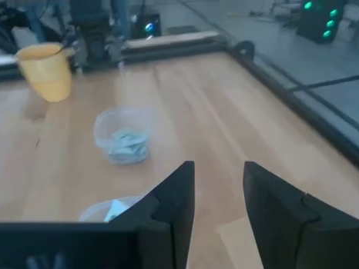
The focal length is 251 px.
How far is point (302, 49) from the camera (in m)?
3.20
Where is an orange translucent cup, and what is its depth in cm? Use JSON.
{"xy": [46, 71], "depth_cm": 48.9}
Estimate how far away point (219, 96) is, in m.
0.55
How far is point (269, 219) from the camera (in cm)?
7.8
